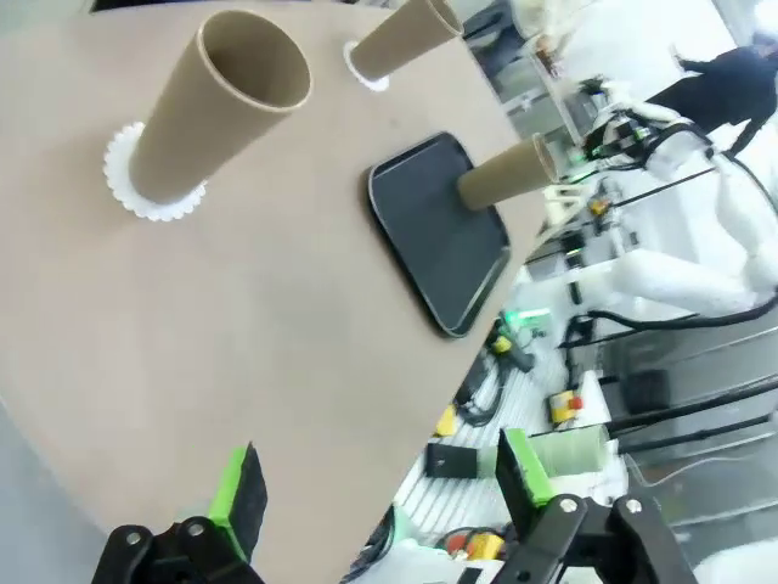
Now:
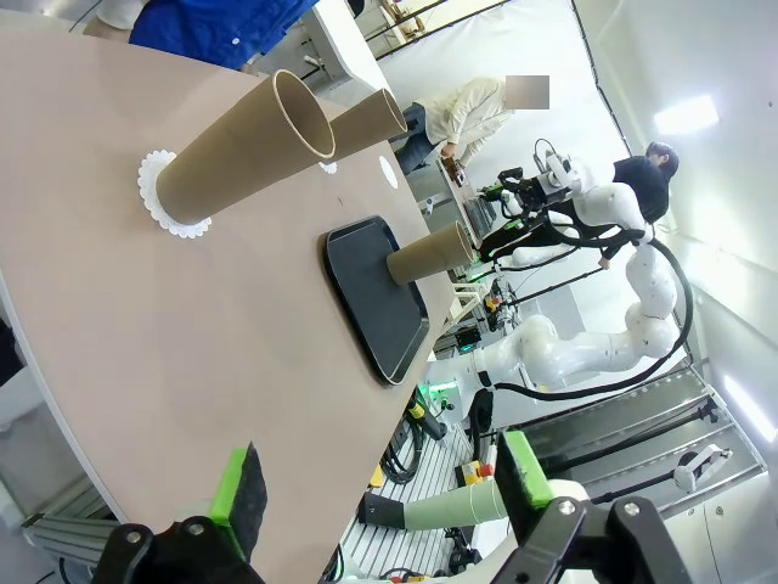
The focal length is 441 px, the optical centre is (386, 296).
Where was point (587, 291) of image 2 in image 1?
[696, 195]
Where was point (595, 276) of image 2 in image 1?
[706, 177]
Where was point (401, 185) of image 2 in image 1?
[482, 88]
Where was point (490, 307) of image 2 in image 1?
[595, 209]
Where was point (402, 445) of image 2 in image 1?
[483, 384]
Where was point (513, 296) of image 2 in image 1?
[621, 196]
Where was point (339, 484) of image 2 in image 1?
[377, 467]
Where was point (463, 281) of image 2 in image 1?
[565, 183]
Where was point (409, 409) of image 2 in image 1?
[490, 344]
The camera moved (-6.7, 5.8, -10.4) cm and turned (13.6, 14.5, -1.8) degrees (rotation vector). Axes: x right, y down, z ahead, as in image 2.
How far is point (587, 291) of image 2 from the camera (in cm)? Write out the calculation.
Same point in image 1: (696, 195)
Lens distortion: too large to triangulate
Depth ≈ 333.6 cm
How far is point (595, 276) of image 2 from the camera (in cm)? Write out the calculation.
Same point in image 1: (706, 177)
Lens distortion: too large to triangulate
Depth ≈ 330.0 cm
